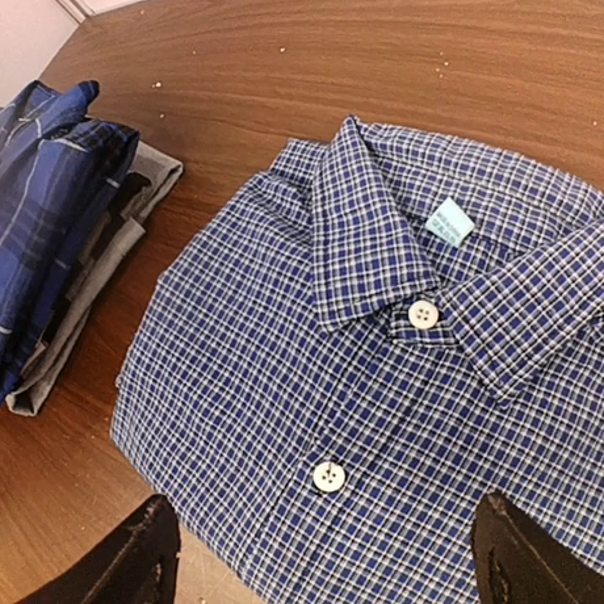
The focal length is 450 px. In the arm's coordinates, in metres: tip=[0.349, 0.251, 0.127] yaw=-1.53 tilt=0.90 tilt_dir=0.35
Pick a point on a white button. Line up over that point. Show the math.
White button: pixel (328, 475)
Spot straight below the gripper: (398, 503)
Offset right in the picture ~ -0.028 m
Offset up in the picture ~ 0.012 m
Picture right, in the arm's axes = (cos(yaw), sin(yaw)) = (cos(-1.53), sin(-1.53)) = (0.041, -0.999)
Picture up, in the arm's axes = (-sin(yaw), cos(yaw)) = (0.999, 0.041)
Move = offset right * picture right + offset up * picture up = -0.028 * (0.041, -0.999) + 0.012 * (0.999, 0.041) = (0.011, 0.028) m
New position = tip + move = (0.349, 0.251) + (0.011, 0.028) = (0.360, 0.279) m
Length of the move = sqrt(0.011**2 + 0.028**2) = 0.030 m
Already lined up (within 0.02 m)? 0.030 >= 0.02, so no
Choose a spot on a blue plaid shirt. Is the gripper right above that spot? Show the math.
Blue plaid shirt: pixel (42, 170)
Spot straight below the gripper: (398, 503)
Offset right in the picture ~ -0.197 m
Offset up in the picture ~ 0.181 m
Picture right, in the arm's axes = (cos(yaw), sin(yaw)) = (cos(-1.53), sin(-1.53)) = (0.041, -0.999)
Picture up, in the arm's axes = (-sin(yaw), cos(yaw)) = (0.999, 0.041)
Move = offset right * picture right + offset up * picture up = -0.197 * (0.041, -0.999) + 0.181 * (0.999, 0.041) = (0.173, 0.204) m
New position = tip + move = (0.349, 0.251) + (0.173, 0.204) = (0.522, 0.455) m
Length of the move = sqrt(0.173**2 + 0.204**2) = 0.267 m
Lined up (within 0.02 m)? 0.267 >= 0.02, so no
